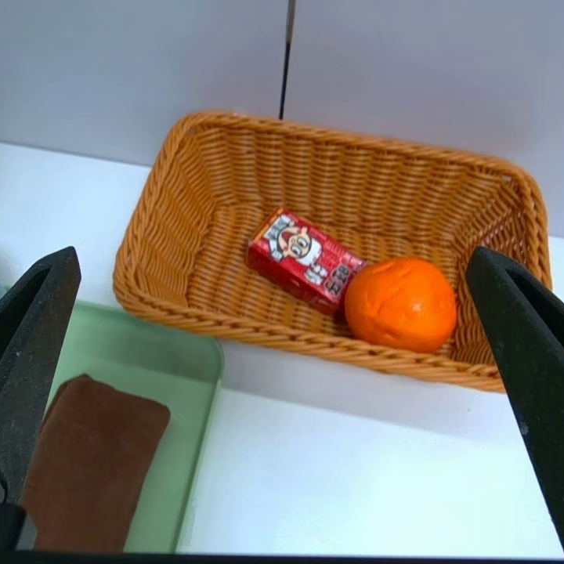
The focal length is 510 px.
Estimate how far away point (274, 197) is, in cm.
46.5
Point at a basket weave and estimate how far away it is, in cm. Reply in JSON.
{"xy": [406, 198], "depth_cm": 43.4}
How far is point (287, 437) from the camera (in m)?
0.385
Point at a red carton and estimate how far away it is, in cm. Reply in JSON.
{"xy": [298, 257], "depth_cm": 41.0}
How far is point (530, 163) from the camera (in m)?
0.410
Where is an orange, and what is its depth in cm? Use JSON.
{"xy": [399, 294], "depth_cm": 34.6}
